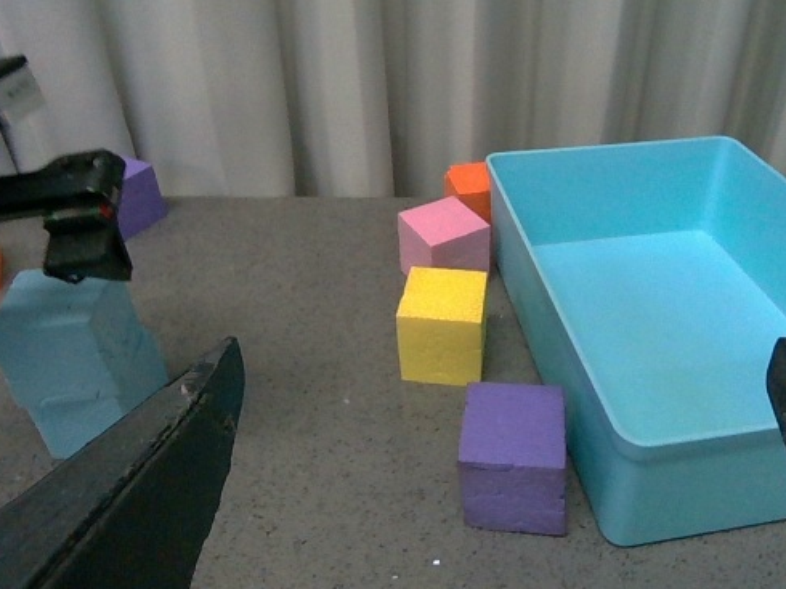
In the gripper's forward direction, the gap from the tips to the yellow cube measures 26 cm.
